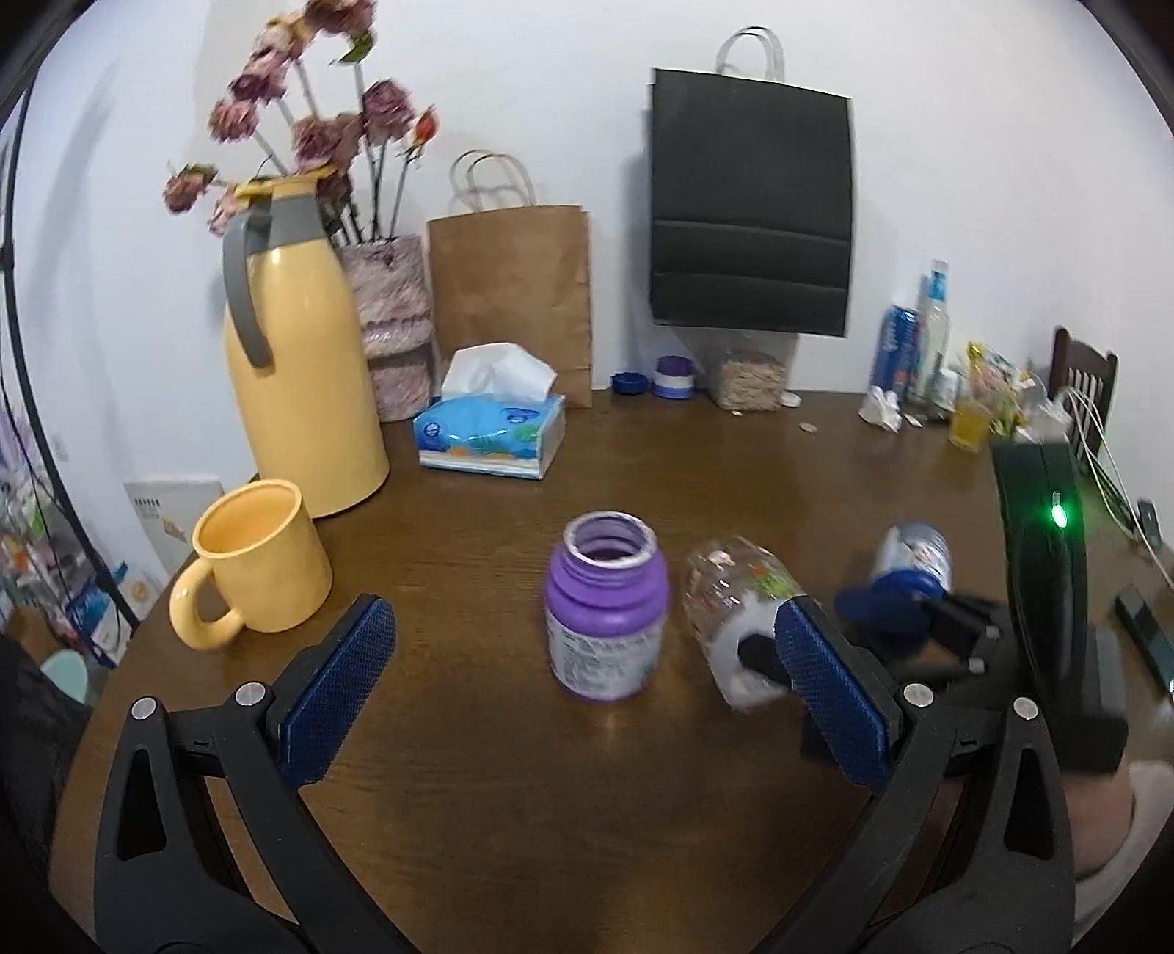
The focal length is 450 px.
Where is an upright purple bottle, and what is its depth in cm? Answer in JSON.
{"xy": [605, 606], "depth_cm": 19.3}
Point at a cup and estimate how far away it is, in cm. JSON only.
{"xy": [734, 595], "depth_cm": 22.4}
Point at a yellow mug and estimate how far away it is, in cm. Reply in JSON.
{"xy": [253, 558], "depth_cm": 22.8}
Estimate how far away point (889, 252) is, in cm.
55.4
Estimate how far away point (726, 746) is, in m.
0.200
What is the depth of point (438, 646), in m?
0.263
